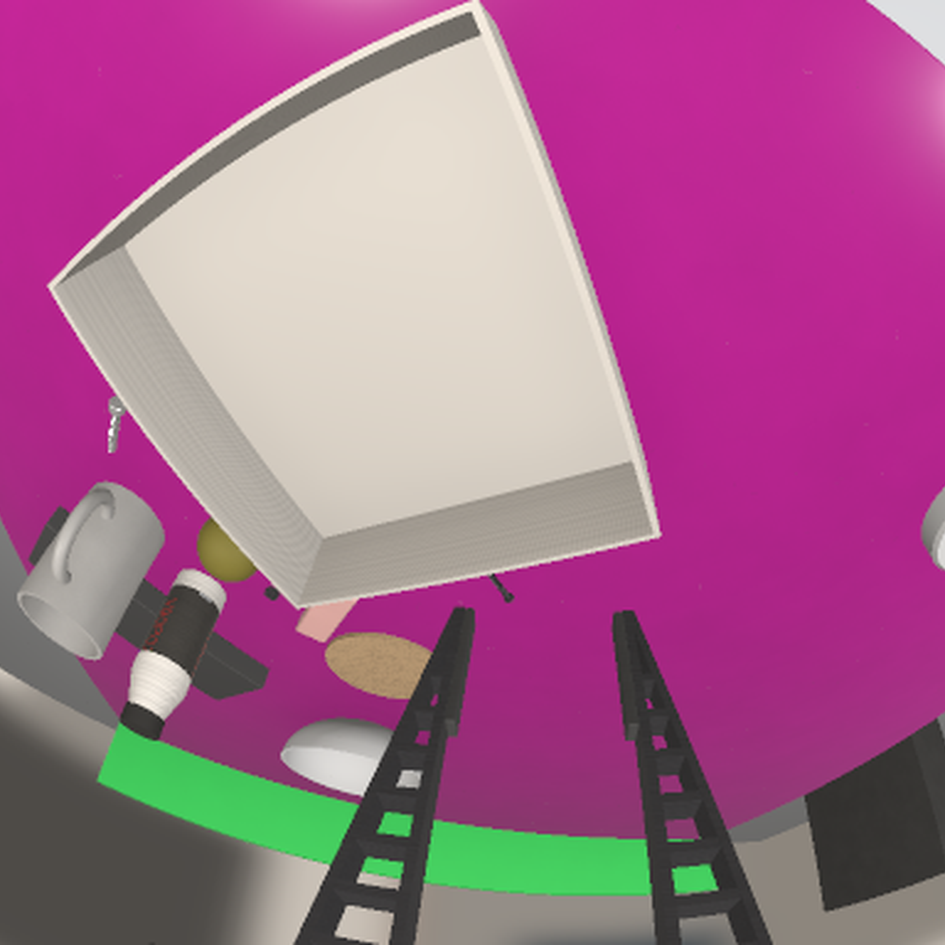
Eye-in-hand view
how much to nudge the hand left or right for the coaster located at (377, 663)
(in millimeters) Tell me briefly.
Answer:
About 129 millimeters to the left.
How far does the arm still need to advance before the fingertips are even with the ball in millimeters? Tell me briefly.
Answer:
98 millimeters.
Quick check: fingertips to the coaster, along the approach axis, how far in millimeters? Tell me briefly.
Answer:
About 167 millimeters.
